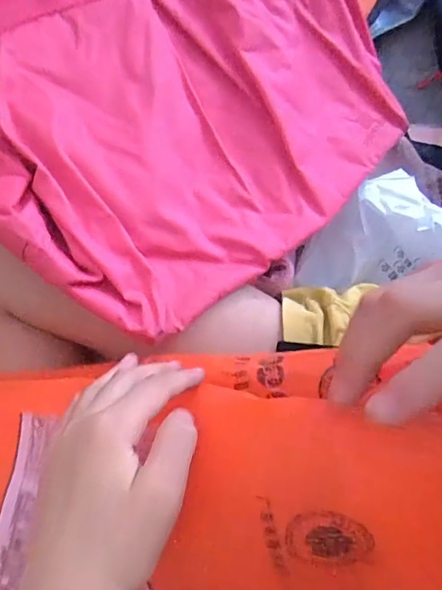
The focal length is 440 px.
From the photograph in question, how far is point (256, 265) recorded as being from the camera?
354 mm

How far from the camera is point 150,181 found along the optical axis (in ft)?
1.067

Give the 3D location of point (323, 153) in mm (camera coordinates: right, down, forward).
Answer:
(91, -126, 394)

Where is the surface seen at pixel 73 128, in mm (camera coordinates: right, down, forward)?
(-104, -117, 302)

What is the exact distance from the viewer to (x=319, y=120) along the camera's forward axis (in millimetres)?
405

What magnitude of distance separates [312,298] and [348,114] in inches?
7.20

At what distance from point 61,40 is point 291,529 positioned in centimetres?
34.2

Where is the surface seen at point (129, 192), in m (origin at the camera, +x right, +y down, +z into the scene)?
(-0.067, -0.074, 0.314)

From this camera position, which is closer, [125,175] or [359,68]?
[125,175]

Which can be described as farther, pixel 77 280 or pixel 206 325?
pixel 206 325

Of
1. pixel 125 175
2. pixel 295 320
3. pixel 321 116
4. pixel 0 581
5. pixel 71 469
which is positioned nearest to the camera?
pixel 71 469

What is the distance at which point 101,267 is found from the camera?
0.970 ft

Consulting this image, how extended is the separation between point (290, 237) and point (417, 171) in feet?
0.741

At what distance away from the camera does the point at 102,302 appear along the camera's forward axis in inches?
11.50

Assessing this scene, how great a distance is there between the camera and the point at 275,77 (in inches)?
14.92

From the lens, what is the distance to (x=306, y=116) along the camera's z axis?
0.398 m

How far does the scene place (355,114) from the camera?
0.426 meters

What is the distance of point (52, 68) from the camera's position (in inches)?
12.12

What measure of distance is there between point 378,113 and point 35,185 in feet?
1.098

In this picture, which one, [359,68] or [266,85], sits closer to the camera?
[266,85]

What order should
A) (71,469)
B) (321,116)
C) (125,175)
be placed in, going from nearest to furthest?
(71,469)
(125,175)
(321,116)

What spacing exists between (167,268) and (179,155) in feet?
0.305

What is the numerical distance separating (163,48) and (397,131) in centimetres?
24.3
